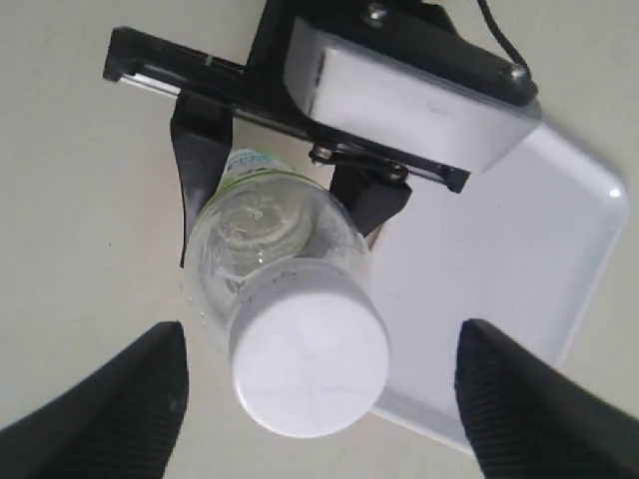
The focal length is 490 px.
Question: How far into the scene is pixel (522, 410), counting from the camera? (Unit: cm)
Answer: 8.7 centimetres

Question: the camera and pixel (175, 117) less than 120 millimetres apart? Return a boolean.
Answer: False

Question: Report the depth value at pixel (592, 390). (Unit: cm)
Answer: 45.5 centimetres

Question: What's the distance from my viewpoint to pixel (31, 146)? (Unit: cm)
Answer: 29.6 centimetres

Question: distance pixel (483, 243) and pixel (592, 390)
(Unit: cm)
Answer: 18.9 centimetres

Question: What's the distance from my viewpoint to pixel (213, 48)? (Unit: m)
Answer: 0.321 metres

